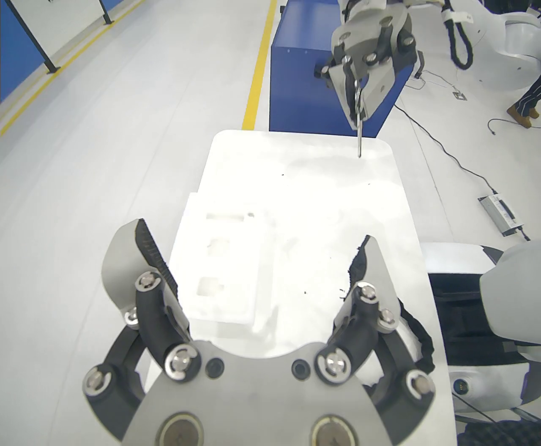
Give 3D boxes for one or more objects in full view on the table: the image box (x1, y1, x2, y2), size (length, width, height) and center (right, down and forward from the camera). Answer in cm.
white foam tray: [169, 193, 262, 325]; [28.9, 19.8, 3.8]; [-12.4, 7.2, 46.7] cm

